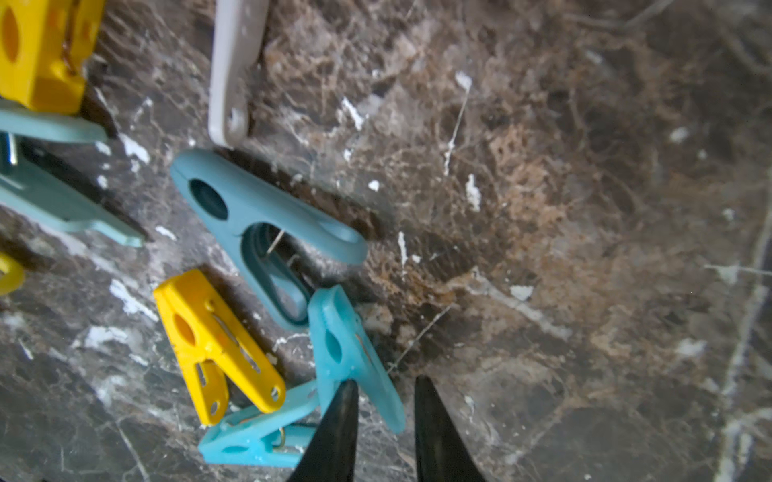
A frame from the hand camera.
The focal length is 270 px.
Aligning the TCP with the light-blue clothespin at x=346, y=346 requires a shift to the left.
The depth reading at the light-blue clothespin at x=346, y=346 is 9cm.
